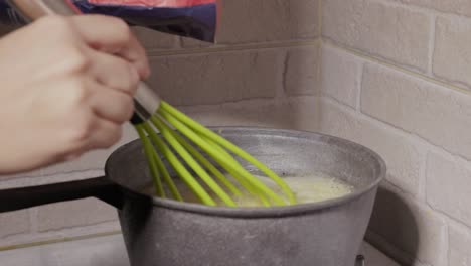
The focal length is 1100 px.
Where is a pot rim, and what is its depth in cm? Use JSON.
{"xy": [270, 209], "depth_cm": 73.2}
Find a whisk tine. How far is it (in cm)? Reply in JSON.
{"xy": [227, 146], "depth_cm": 79.8}
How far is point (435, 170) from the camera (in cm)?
90.1
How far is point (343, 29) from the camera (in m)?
1.018
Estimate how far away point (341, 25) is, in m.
1.022
